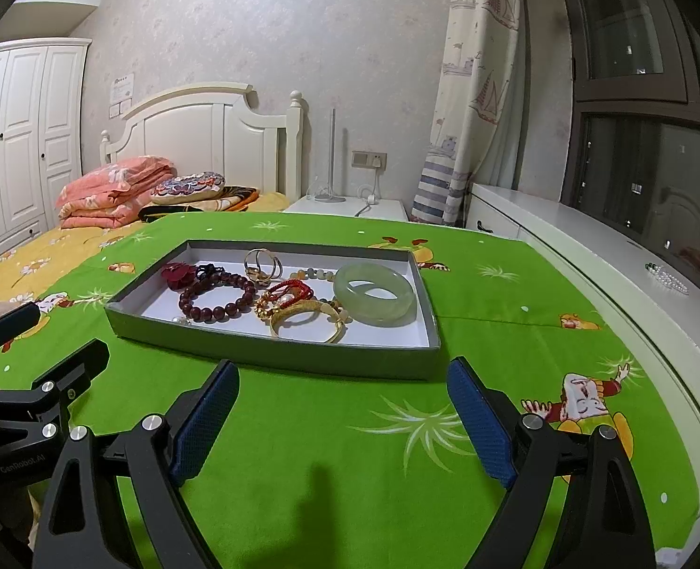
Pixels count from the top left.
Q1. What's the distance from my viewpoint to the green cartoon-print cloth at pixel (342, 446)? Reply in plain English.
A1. In this image, the depth of the green cartoon-print cloth at pixel (342, 446) is roughly 15.4 centimeters.

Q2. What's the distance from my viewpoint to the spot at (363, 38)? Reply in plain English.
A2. In this image, the depth of the spot at (363, 38) is roughly 106.7 centimeters.

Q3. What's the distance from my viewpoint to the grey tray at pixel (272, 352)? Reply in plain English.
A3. In this image, the depth of the grey tray at pixel (272, 352) is roughly 19.5 centimeters.

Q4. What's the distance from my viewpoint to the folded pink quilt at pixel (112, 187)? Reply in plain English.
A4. In this image, the depth of the folded pink quilt at pixel (112, 187) is roughly 100.9 centimeters.

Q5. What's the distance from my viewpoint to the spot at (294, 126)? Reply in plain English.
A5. In this image, the depth of the spot at (294, 126) is roughly 128.7 centimeters.

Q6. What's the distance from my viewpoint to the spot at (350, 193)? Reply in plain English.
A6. In this image, the depth of the spot at (350, 193) is roughly 147.3 centimeters.

